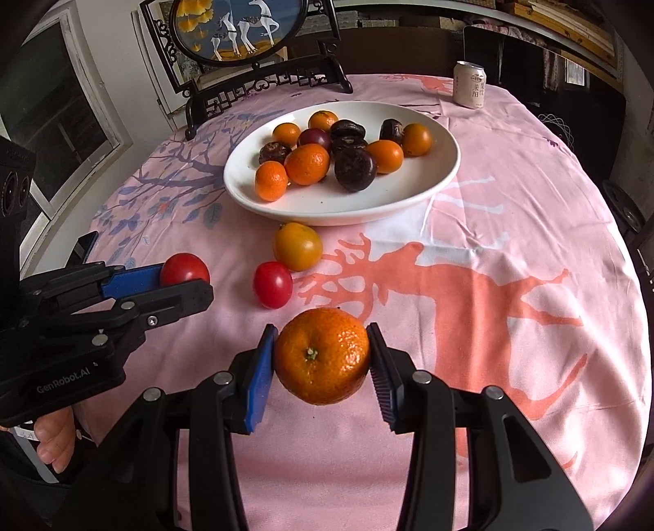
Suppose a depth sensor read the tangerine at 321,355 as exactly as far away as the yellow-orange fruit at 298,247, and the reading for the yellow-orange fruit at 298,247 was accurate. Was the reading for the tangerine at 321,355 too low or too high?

too high

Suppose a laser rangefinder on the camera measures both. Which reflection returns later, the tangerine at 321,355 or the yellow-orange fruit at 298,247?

the yellow-orange fruit

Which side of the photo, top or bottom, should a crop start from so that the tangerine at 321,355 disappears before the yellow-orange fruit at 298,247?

bottom

